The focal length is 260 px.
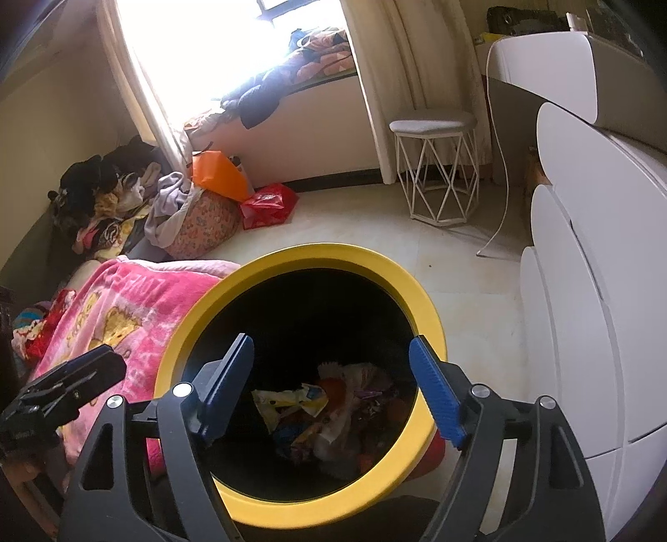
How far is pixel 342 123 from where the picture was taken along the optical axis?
119.1cm

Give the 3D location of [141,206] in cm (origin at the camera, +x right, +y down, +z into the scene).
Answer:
(-137.4, -48.0, 140.7)

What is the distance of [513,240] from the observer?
32.08 inches

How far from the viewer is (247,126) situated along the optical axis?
4.326 ft

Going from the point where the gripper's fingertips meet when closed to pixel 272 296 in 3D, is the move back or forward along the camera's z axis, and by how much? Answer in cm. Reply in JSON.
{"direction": "forward", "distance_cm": 16.6}

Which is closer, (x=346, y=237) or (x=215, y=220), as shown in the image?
(x=346, y=237)

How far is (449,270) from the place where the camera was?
2.755ft

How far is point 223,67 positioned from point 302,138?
41.17 inches

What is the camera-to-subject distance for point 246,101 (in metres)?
1.168

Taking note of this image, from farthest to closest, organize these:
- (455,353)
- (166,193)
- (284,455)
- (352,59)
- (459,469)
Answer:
(166,193) → (352,59) → (455,353) → (284,455) → (459,469)

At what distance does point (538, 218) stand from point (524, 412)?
60.8 centimetres

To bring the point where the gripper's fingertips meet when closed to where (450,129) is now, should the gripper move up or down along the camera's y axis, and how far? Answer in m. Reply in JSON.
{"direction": "up", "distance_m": 0.516}

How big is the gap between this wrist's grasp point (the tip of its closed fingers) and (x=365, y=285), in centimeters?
12.6

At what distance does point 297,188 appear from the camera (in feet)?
5.300

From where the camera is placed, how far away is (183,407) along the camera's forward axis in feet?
0.211

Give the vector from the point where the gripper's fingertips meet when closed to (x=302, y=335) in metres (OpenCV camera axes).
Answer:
(-0.042, 0.047, 0.207)

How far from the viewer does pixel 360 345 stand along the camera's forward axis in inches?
13.19

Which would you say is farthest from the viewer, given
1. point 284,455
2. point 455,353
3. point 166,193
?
point 166,193

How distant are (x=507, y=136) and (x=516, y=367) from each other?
3.226ft

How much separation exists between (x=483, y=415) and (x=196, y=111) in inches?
90.44

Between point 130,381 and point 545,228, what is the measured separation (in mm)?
809

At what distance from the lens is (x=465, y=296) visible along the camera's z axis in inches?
29.39

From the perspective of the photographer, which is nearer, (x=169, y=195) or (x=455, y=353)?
(x=455, y=353)

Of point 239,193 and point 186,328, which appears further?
point 239,193

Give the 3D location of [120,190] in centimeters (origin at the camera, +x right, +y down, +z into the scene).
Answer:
(-147.3, -57.1, 124.2)

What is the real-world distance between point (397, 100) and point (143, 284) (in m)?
1.124

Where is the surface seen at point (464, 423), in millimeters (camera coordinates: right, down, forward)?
(42, 48, 64)
